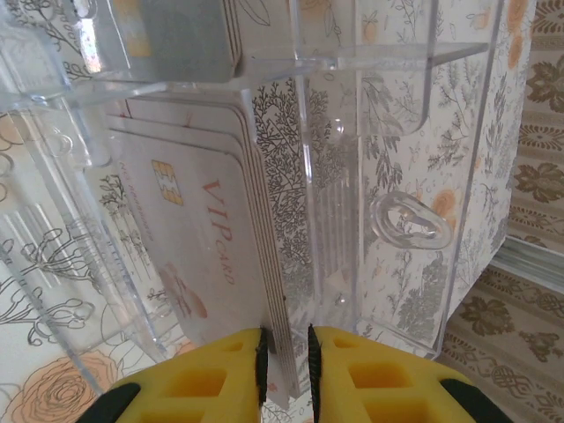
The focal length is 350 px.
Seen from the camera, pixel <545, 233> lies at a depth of 50 centimetres.
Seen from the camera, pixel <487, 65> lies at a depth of 29 centimetres.
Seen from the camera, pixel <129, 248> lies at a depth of 14 centimetres.
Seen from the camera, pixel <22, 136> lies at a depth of 10 centimetres.
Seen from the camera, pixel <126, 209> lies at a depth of 13 centimetres.
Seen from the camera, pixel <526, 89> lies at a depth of 40 centimetres.
